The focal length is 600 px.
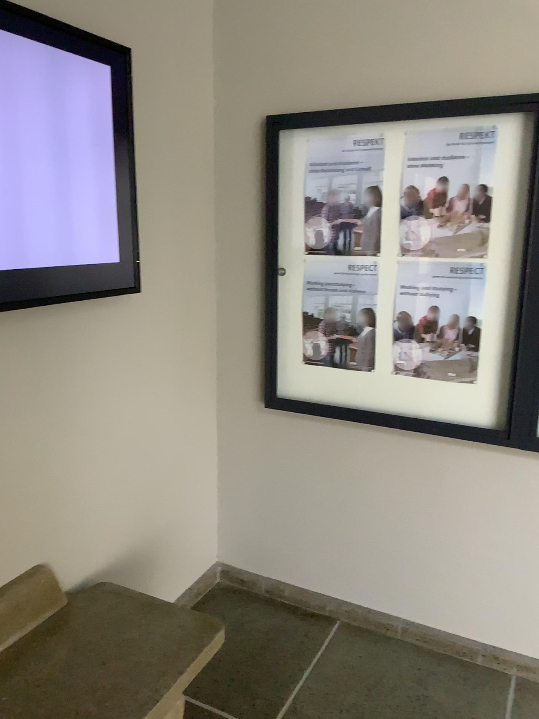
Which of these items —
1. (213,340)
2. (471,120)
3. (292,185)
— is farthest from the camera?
(213,340)

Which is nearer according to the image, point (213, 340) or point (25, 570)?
point (25, 570)

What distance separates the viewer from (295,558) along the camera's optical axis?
8.45 ft

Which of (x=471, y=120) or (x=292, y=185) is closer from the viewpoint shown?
(x=471, y=120)

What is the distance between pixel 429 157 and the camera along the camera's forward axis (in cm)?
201

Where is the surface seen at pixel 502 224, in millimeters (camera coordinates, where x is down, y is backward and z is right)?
(-414, -1949, 764)

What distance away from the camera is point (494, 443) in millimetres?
2088

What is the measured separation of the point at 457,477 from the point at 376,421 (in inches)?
13.9

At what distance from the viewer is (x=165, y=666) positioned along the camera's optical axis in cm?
158

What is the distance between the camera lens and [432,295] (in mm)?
2104

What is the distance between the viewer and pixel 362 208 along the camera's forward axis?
7.08 ft

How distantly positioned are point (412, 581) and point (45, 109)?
207 centimetres

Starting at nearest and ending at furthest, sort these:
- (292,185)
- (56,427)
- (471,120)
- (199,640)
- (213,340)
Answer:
(199,640) < (56,427) < (471,120) < (292,185) < (213,340)

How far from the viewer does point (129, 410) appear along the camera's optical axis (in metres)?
2.12

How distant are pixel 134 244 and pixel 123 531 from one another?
102 centimetres

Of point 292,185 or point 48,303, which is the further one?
point 292,185

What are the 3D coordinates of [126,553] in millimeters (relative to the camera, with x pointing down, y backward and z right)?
(738, -2186, -520)

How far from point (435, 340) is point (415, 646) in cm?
119

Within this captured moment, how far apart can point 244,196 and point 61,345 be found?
985mm

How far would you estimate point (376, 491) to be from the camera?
2.34m

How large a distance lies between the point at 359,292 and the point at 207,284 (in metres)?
0.63

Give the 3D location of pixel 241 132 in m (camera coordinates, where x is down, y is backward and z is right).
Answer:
(-0.85, -2.32, -0.10)

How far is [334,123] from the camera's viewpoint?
84.1 inches
